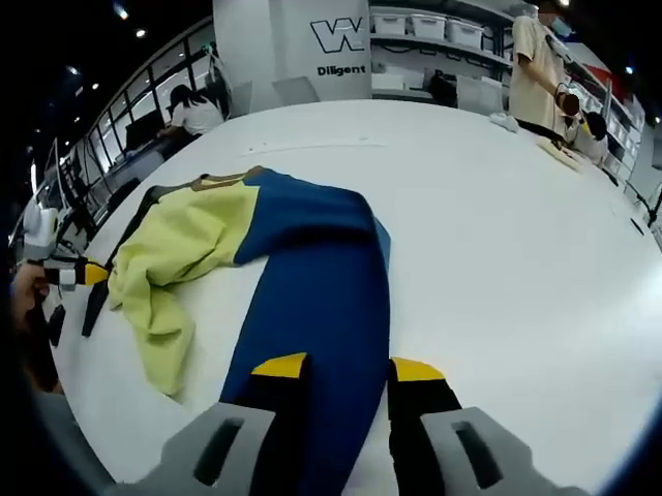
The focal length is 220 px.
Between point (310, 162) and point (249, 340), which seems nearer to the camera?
point (249, 340)

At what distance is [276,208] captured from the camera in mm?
198

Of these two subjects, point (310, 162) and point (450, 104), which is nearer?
point (310, 162)

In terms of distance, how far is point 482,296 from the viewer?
0.464 ft

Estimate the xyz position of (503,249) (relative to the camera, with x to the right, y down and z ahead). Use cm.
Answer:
(15.2, -0.9, 16.9)

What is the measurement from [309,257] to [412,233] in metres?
0.093

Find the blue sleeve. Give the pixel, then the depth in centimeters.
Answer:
(321, 310), 13.4 centimeters

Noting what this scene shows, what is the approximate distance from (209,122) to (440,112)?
173.1 cm

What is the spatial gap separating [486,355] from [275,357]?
13.5cm

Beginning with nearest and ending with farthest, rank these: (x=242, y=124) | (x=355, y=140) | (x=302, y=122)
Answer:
(x=355, y=140) < (x=302, y=122) < (x=242, y=124)

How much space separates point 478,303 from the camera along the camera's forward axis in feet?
0.453

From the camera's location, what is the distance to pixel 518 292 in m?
0.138

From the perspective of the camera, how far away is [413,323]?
13.5 cm

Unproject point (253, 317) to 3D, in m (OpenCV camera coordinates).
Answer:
(-0.060, 0.039, 0.134)

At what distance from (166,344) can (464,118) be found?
898mm

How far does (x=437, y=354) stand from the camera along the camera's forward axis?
11.9cm

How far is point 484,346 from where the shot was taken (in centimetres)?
11.7

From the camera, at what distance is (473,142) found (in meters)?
0.368
